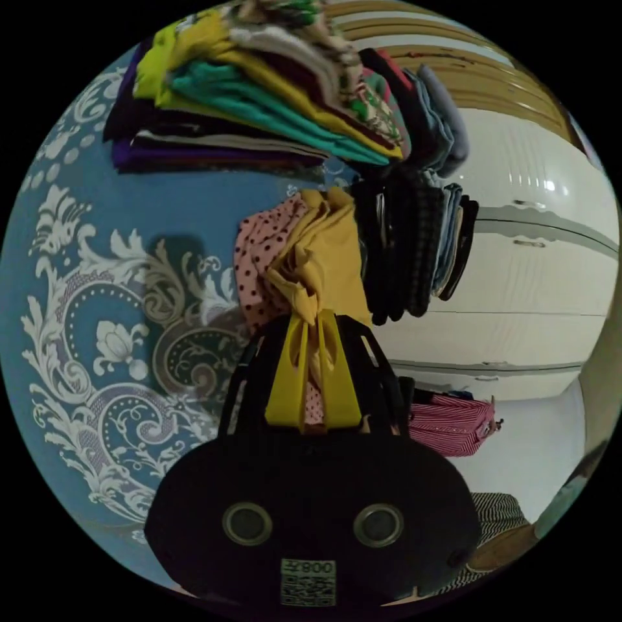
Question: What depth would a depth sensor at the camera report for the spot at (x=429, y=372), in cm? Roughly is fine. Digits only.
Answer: 190

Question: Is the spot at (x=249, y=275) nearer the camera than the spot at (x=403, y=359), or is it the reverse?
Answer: spot at (x=249, y=275)

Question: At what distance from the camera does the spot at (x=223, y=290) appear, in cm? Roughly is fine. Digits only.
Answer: 29

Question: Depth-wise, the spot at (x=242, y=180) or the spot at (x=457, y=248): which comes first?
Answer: spot at (x=242, y=180)

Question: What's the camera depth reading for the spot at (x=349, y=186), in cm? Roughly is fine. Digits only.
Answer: 66

